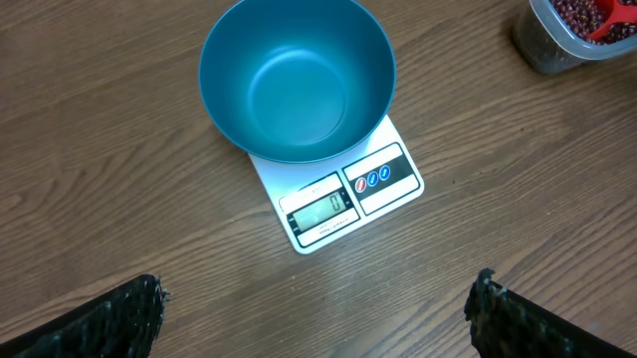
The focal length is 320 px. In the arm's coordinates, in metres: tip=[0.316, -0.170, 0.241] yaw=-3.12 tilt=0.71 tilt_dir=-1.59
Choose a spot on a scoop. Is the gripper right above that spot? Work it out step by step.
Scoop: pixel (615, 18)
Where the gripper would land: (311, 271)
Offset right in the image ≈ 0.318 m
Offset up in the image ≈ 0.259 m
Image right, in the arm's axes = (cos(yaw), sin(yaw)) = (cos(-3.12), sin(-3.12)) = (-1.000, -0.022)
Image up, in the arm's axes = (-sin(yaw), cos(yaw)) = (0.022, -1.000)
Move = offset right * image right + offset up * image up = 0.318 * (-1.000, -0.022) + 0.259 * (0.022, -1.000) = (-0.312, -0.266) m
New position = tip + move = (0.316, -0.170) + (-0.312, -0.266) = (0.004, -0.436) m
Length of the move = sqrt((-0.312)^2 + (-0.266)^2) = 0.410 m
Lined up (within 0.02 m)? 0.410 >= 0.02, so no
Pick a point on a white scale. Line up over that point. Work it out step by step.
White scale: pixel (332, 194)
Where the gripper would land: (311, 271)
Offset right in the image ≈ 0.022 m
Offset up in the image ≈ 0.077 m
Image right, in the arm's axes = (cos(yaw), sin(yaw)) = (cos(-3.12), sin(-3.12)) = (-1.000, -0.022)
Image up, in the arm's axes = (-sin(yaw), cos(yaw)) = (0.022, -1.000)
Move = offset right * image right + offset up * image up = 0.022 * (-1.000, -0.022) + 0.077 * (0.022, -1.000) = (-0.020, -0.077) m
New position = tip + move = (0.316, -0.170) + (-0.020, -0.077) = (0.296, -0.247) m
Length of the move = sqrt((-0.020)^2 + (-0.077)^2) = 0.080 m
Lined up to begin with (within 0.02 m)? 0.080 >= 0.02, so no
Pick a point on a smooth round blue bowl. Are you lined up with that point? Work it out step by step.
Smooth round blue bowl: pixel (297, 63)
Where the gripper would land: (311, 271)
Offset right in the image ≈ -0.017 m
Offset up in the image ≈ 0.214 m
Image right, in the arm's axes = (cos(yaw), sin(yaw)) = (cos(-3.12), sin(-3.12)) = (-1.000, -0.022)
Image up, in the arm's axes = (-sin(yaw), cos(yaw)) = (0.022, -1.000)
Move = offset right * image right + offset up * image up = -0.017 * (-1.000, -0.022) + 0.214 * (0.022, -1.000) = (0.022, -0.214) m
New position = tip + move = (0.316, -0.170) + (0.022, -0.214) = (0.338, -0.384) m
Length of the move = sqrt(0.022^2 + (-0.214)^2) = 0.215 m
Lined up (within 0.02 m)? 0.215 >= 0.02, so no
